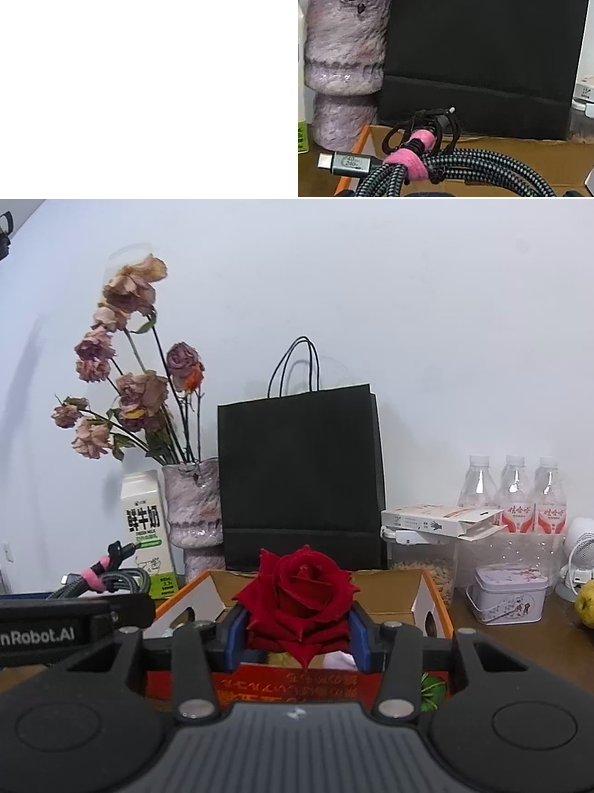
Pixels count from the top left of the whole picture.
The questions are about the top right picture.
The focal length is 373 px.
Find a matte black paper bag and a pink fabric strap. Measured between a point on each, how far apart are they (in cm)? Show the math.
Matte black paper bag: pixel (485, 33), depth ≈ 46.7 cm
Pink fabric strap: pixel (411, 159), depth ≈ 16.2 cm
Gap across the image ≈ 12.8 cm
Depth gap = 46.7 - 16.2 = 30.5 cm
Distance = √(gap across the image² + depth gap²) = √(12.8² + 30.5²) = 33.1 cm
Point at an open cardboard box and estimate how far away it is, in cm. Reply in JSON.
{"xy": [568, 154], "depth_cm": 49.2}
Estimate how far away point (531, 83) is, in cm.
47.6
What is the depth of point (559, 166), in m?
0.498
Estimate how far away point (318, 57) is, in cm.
47.4
